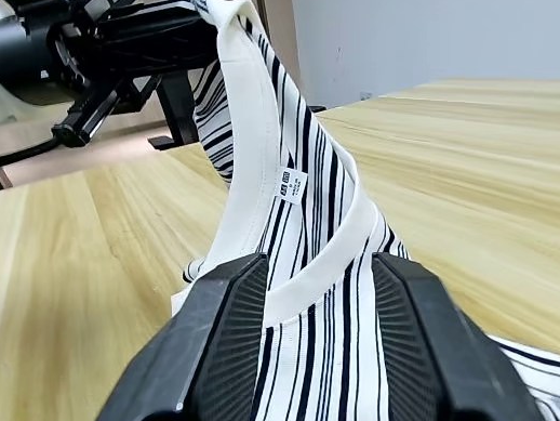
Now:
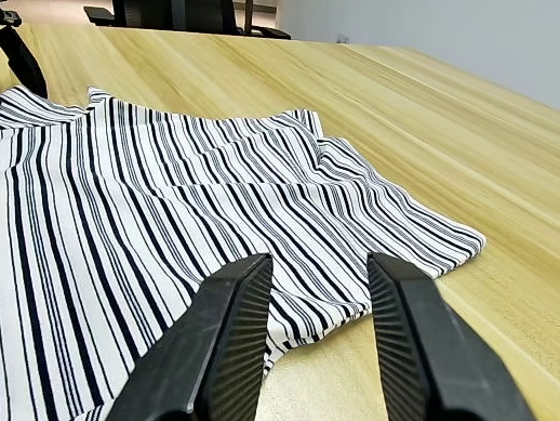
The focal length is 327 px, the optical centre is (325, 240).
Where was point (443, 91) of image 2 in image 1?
[508, 103]
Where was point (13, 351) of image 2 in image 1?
out of view
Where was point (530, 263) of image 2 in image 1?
out of view
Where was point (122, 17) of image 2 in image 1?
[179, 139]
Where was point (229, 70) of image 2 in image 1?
hidden
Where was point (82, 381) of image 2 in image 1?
out of view
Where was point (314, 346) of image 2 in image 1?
out of view
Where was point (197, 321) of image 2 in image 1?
on the gripper
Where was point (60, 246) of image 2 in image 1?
hidden
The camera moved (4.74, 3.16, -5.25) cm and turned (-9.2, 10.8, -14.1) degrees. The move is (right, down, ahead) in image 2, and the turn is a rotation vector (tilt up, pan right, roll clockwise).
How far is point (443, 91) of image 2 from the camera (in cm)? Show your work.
In image 1: (508, 103)
Lens distortion: small
Corrected for the turn = (508, 103) rotated by (9.2, -10.8, 14.1) degrees = (476, 95)
Disparity in x = 476 − 443 = 33 px
Pixels from centre = 476 − 325 = 151 px
Depth = (focal length × move right − pixels from centre × move ahead) / disparity = (327 × 4.74 − 151 × (-5.25)) / 33 = (1549.98 − (-792.75)) / 33 = 2342.73 / 33 = 71.0 cm
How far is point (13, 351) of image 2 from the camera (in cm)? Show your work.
In image 1: out of view, so can't triangulate
Depth ≈ 15.2 cm
